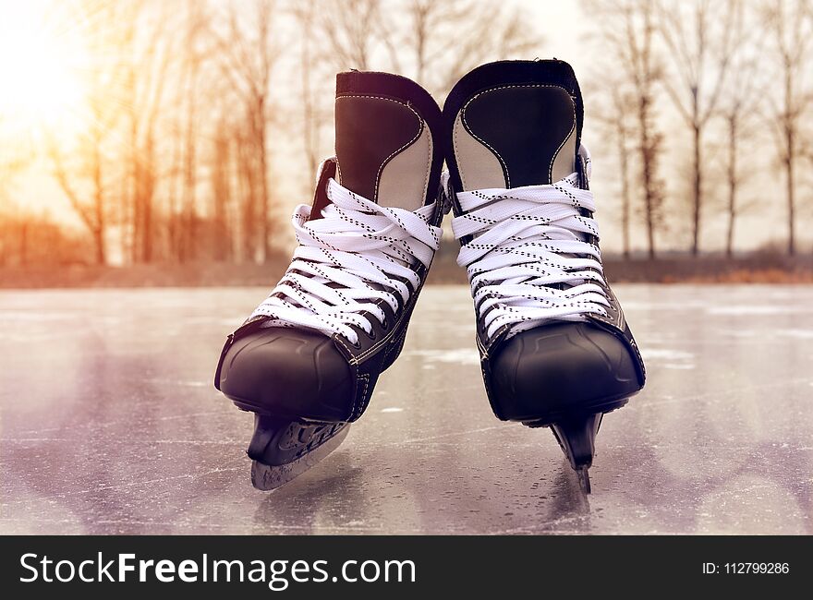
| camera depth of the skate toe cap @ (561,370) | 759 millimetres |
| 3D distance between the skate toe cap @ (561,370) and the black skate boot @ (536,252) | 120 millimetres |
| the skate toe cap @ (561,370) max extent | 88 millimetres |
